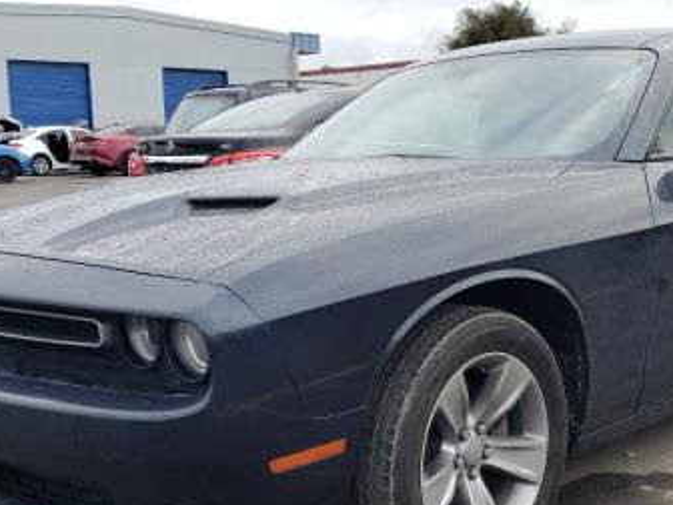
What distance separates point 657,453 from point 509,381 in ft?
4.06

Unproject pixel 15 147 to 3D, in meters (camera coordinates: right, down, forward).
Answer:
(-7.78, -2.53, 24.67)

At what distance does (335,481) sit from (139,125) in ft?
79.5

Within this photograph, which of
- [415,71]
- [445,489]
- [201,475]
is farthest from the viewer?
[415,71]

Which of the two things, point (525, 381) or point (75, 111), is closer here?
point (525, 381)

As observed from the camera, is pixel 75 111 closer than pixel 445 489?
No

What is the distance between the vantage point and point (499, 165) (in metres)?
2.96

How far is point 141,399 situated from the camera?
2.08m

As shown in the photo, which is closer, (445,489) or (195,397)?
(195,397)

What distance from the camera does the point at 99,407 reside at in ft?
6.85

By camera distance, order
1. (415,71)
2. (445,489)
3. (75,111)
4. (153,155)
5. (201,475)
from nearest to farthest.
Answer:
1. (201,475)
2. (445,489)
3. (415,71)
4. (153,155)
5. (75,111)

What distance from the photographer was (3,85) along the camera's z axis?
34302 mm

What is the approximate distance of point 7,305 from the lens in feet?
7.55

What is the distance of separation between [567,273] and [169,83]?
1449 inches

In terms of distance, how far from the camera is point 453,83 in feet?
12.1

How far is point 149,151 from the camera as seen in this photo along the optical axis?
836 centimetres

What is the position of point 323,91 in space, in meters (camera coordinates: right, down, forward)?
(-0.10, -1.32, 8.30)

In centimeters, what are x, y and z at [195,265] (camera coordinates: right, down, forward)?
(-30, 3, 216)

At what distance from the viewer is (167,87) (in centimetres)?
3813

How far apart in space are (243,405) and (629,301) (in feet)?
4.23

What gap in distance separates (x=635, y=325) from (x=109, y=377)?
4.91 feet

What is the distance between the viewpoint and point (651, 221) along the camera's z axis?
285cm

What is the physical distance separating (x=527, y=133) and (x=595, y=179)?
404 millimetres
